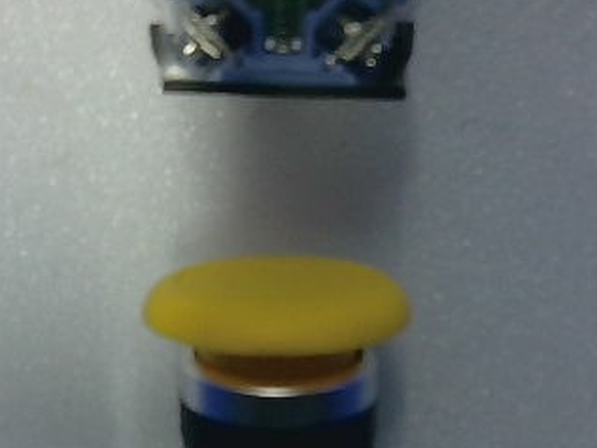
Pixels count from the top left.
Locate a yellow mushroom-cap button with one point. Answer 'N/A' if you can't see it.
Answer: (x=274, y=305)
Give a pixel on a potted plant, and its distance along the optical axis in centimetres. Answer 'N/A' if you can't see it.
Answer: N/A
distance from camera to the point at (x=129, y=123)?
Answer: 14.5cm
